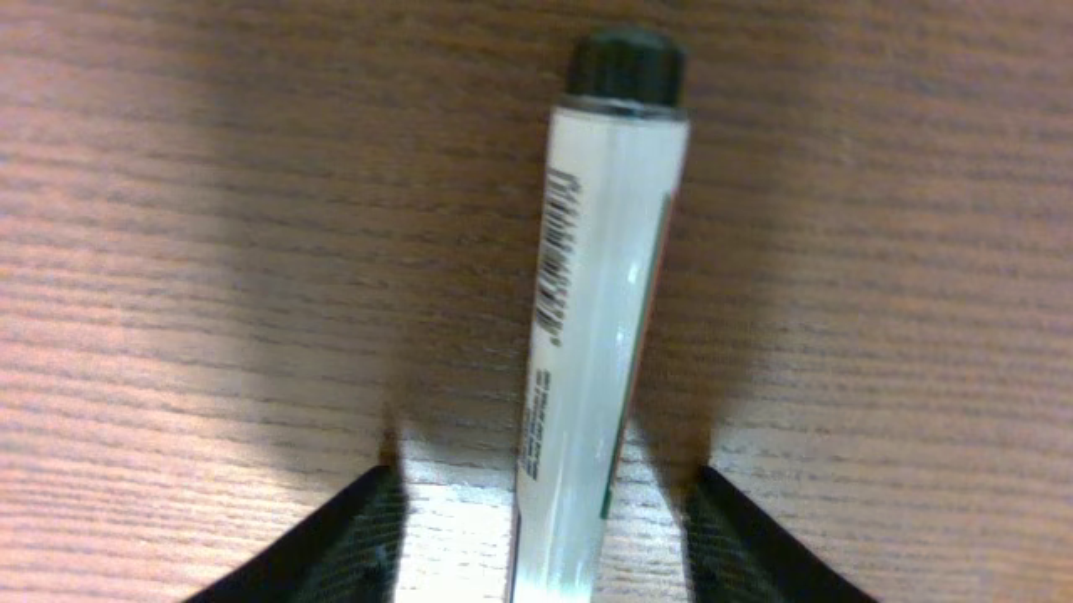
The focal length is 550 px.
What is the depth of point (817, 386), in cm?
9.2
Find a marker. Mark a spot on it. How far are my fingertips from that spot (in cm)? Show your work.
Where the fingertips would meet: pixel (534, 495), depth: about 9.5 cm
Marker: pixel (621, 126), depth: about 6.1 cm
Ahead = object depth - fingertip depth = 6.1 - 9.5 = -3.4 cm
Right of the fingertips: about 1.0 cm
Down from the fingertips: about -5.3 cm
Total distance = sqrt(ahead^2 + right^2 + down^2) = sqrt((-3.4)^2 + 1.0^2 + (-5.3)^2) = 6.4 cm
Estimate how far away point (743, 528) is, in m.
0.071
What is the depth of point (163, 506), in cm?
10.1
